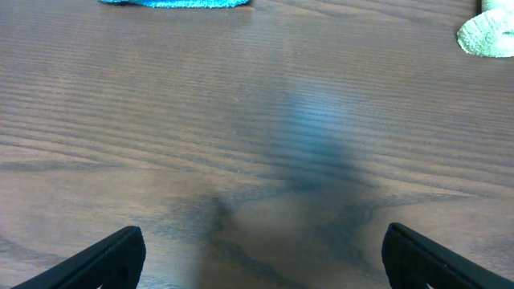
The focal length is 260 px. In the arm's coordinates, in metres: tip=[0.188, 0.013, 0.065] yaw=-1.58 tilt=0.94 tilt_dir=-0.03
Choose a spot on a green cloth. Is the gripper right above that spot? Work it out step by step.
Green cloth: at (486, 33)
Where the gripper would land: (253, 255)
Error right in the picture: about 0.209 m
Error up in the picture: about 0.188 m
Picture right, in the arm's axes = (cos(yaw), sin(yaw)) = (cos(-1.58), sin(-1.58)) = (-0.009, -1.000)
Picture up, in the arm's axes = (-sin(yaw), cos(yaw)) = (1.000, -0.009)
Move = error right * picture right + error up * picture up = 0.209 * (-0.009, -1.000) + 0.188 * (1.000, -0.009) = (0.186, -0.211) m
New position = tip + move = (0.188, 0.013) + (0.186, -0.211) = (0.374, -0.198) m
Distance to move = sqrt(0.186^2 + (-0.211)^2) = 0.281 m
Lined up (within 0.02 m)? 0.281 >= 0.02, so no
